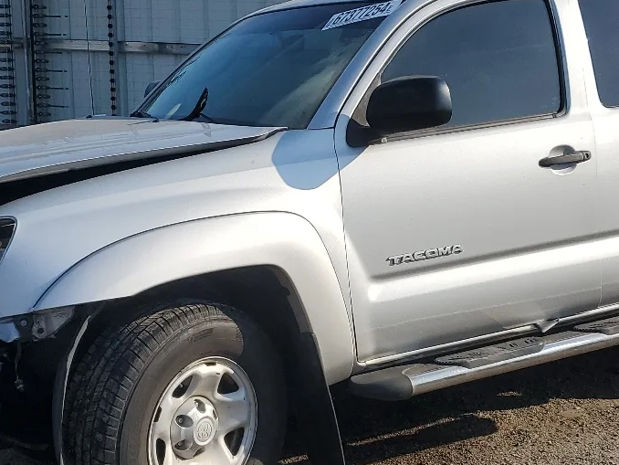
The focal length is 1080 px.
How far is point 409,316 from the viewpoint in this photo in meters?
4.23

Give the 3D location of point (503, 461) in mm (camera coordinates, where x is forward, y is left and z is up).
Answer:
(4682, -853, -1007)

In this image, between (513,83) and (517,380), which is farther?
(517,380)

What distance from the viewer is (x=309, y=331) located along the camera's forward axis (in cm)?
392

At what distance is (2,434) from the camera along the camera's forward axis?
3.79m

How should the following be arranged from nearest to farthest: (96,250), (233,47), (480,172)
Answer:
(96,250) → (480,172) → (233,47)

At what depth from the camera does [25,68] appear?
1461cm

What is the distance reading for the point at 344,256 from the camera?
4045mm

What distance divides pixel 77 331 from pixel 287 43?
6.02 feet

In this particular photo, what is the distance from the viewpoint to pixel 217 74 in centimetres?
504

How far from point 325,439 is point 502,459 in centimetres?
110

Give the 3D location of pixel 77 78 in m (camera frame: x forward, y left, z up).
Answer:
(14.44, 3.03, 2.01)

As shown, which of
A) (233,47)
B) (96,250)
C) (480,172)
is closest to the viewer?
(96,250)

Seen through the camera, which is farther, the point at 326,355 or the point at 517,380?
the point at 517,380

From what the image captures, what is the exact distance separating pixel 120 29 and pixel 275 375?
35.5 feet

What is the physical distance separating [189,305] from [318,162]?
731 mm

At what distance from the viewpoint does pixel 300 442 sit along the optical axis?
495 cm

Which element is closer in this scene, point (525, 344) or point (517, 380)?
point (525, 344)

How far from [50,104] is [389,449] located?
10.8m

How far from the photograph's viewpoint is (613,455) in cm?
473

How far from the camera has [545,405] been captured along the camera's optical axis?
538 cm

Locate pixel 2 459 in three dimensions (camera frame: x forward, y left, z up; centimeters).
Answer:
(489, 138, -102)

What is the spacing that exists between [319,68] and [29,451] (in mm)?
1885
